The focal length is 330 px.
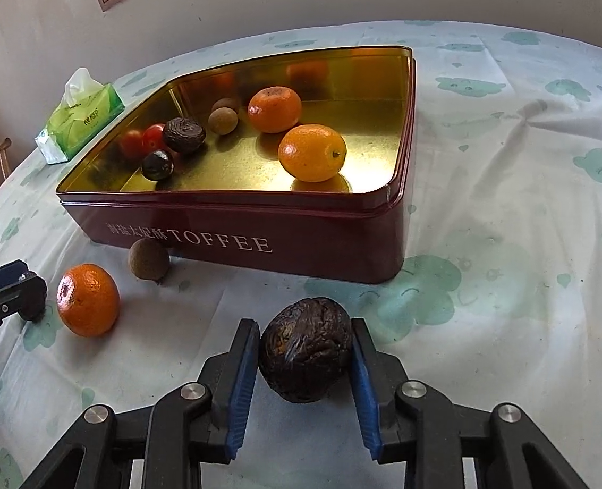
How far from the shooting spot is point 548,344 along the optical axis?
100 millimetres

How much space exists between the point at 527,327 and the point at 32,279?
0.290 metres

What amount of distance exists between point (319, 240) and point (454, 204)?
8.3 cm

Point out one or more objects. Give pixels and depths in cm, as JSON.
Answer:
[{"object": "red toffee tin", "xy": [249, 241], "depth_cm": 14.6}, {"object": "brown fruit", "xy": [149, 259], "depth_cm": 16.4}]

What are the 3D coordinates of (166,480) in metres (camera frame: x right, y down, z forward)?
(-0.025, 0.044, 0.046)

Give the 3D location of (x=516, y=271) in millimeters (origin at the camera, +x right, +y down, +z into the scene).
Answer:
(98, 12, 125)

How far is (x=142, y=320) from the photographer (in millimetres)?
159

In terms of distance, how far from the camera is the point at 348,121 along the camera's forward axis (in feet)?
0.773

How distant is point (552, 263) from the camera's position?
0.122m

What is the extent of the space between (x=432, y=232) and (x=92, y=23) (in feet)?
3.751

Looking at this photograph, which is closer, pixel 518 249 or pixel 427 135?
pixel 518 249

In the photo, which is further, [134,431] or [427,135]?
[427,135]

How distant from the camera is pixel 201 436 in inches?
2.53

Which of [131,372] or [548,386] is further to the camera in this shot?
[131,372]

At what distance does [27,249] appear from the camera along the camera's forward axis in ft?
0.826

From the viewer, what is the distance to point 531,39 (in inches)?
12.49

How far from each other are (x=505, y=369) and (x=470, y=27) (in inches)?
19.42

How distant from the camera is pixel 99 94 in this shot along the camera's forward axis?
393 mm
